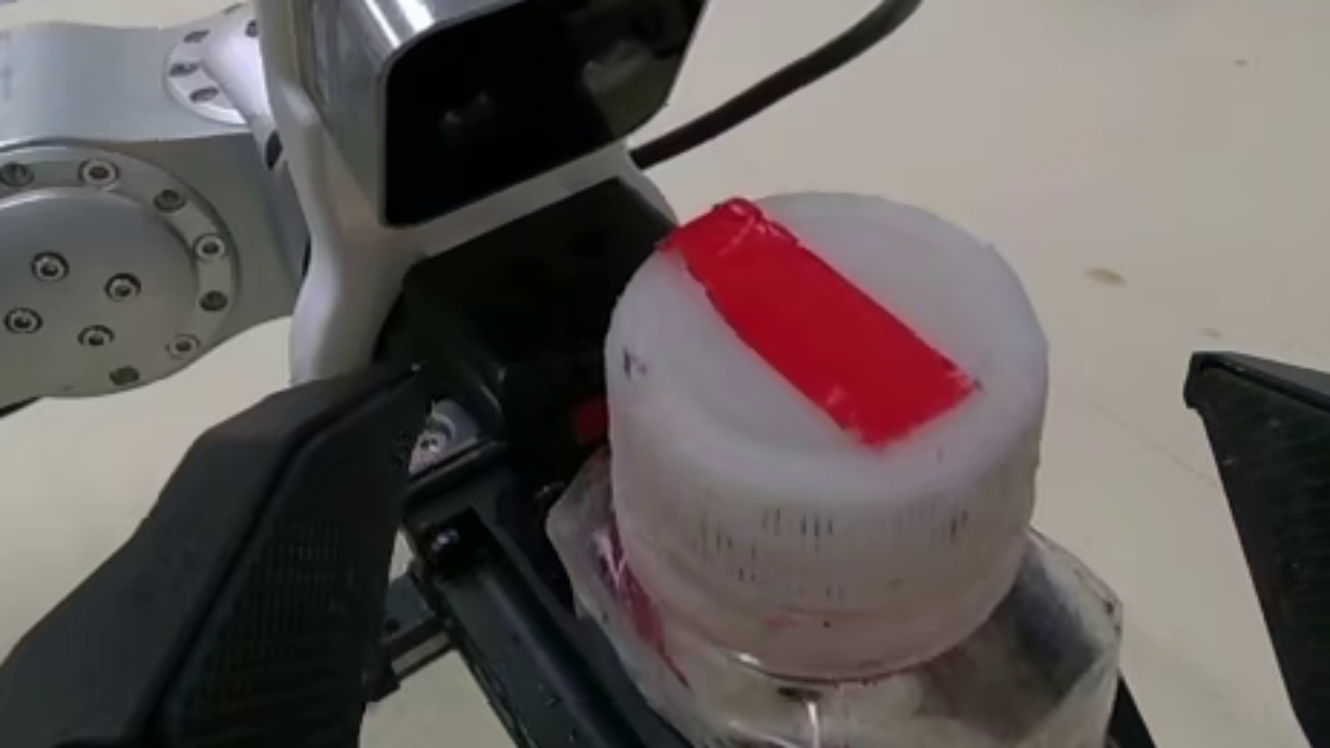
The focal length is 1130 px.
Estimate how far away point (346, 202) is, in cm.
14.6
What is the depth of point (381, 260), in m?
0.155
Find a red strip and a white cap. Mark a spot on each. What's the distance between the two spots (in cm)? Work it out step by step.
Red strip: at (830, 338), depth ≈ 10.1 cm
White cap: at (821, 553), depth ≈ 9.4 cm
Offset across the image ≈ 1.8 cm
Depth offset = 10.1 - 9.4 = 0.7 cm
Total distance = sqrt(offset across the image^2 + depth offset^2) = sqrt(1.8^2 + 0.7^2) = 1.9 cm
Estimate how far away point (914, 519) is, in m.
0.093
